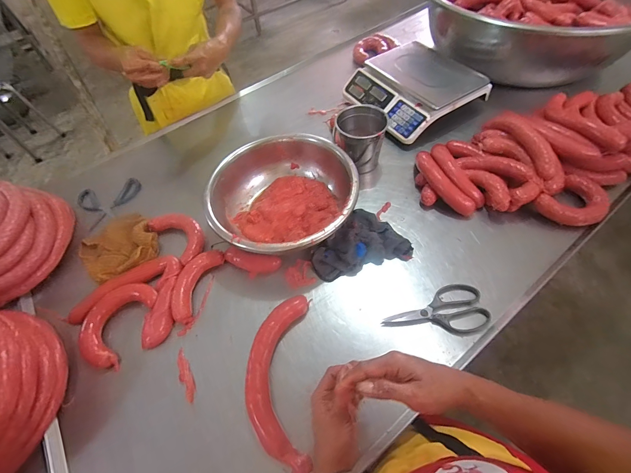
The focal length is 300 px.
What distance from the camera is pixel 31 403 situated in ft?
1.661

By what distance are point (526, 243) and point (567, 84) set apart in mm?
655

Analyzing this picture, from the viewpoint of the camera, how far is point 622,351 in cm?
122.0

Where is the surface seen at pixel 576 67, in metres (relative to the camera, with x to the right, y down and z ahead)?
(0.774, -0.501, 0.881)

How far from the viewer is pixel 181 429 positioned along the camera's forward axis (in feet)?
1.759

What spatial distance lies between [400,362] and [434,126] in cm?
120.1

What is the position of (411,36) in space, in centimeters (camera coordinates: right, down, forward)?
(39.2, -82.0, 121.3)

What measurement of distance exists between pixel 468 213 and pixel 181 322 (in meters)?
0.691

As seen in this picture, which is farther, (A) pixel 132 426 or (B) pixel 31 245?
(B) pixel 31 245

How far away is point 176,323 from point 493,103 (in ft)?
4.111

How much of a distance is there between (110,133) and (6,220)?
1.994 meters

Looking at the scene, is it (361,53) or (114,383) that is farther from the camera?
(361,53)

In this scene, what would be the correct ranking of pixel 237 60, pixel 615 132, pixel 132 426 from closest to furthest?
pixel 132 426 < pixel 615 132 < pixel 237 60

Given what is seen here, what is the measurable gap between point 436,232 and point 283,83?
0.802 m

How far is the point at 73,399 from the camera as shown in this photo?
1.857 feet

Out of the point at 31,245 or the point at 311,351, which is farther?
the point at 31,245

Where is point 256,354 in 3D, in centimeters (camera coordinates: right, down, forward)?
(-11.1, 22.0, 55.6)

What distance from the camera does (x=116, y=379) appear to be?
22.86 inches

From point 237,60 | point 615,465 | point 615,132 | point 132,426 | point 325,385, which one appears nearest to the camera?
point 615,465

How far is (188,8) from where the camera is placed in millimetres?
832

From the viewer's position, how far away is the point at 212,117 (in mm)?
1050

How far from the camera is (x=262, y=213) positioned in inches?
29.34

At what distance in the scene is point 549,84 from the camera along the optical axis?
3.181 ft
